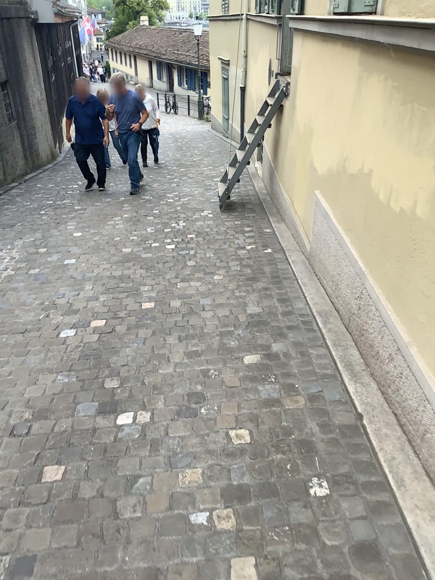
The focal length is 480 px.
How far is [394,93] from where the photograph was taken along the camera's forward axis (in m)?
2.05

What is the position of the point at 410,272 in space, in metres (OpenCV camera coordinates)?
(0.78, -0.05, 1.95)

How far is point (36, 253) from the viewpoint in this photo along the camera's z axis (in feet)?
14.9

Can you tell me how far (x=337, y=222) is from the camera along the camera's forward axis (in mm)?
2979

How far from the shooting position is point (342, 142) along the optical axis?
9.45 feet

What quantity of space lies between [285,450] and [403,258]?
933 millimetres

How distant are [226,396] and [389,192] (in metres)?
1.21

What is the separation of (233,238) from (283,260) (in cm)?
81

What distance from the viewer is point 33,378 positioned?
2.59 metres

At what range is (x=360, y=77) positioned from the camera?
2.51 metres

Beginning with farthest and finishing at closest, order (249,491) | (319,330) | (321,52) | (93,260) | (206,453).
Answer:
(93,260)
(321,52)
(319,330)
(206,453)
(249,491)

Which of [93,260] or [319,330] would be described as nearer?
[319,330]

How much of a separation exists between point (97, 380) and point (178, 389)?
0.45m

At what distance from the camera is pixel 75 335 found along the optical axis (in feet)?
9.90

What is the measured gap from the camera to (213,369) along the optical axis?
102 inches

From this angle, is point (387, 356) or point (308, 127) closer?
point (387, 356)

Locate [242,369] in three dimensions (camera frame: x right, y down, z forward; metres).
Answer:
(0.14, 0.46, 2.58)

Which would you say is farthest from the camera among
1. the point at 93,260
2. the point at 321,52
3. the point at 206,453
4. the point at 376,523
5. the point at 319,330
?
the point at 93,260

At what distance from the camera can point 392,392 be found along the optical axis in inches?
78.7

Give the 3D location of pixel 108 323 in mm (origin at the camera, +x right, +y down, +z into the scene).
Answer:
(-700, 262, 3139)

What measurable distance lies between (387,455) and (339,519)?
357mm

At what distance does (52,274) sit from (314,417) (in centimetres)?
267

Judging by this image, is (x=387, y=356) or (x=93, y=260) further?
(x=93, y=260)
